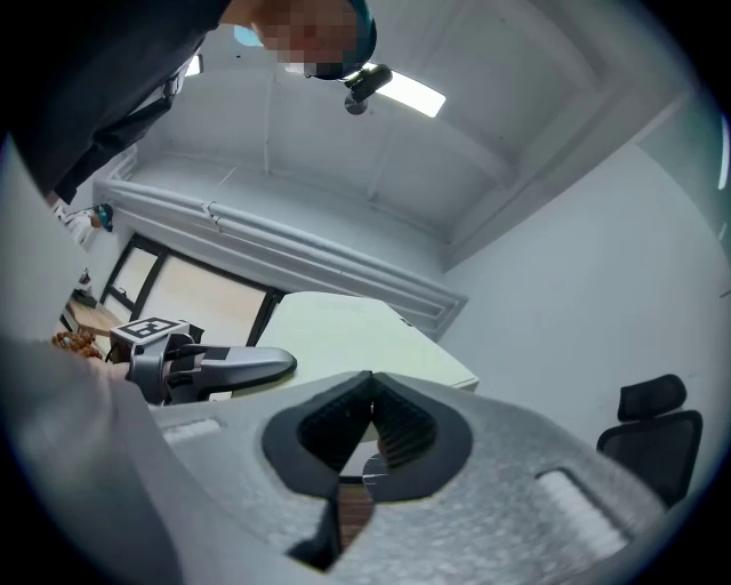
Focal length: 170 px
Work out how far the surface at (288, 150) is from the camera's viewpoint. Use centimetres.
Approximately 185.3cm
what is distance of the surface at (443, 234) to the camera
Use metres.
Approximately 2.576m
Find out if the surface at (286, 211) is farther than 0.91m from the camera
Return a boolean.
True
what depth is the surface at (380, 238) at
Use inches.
Approximately 86.5in
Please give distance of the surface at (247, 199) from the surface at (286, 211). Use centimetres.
Approximately 59.0cm
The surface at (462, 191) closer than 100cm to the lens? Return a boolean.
False
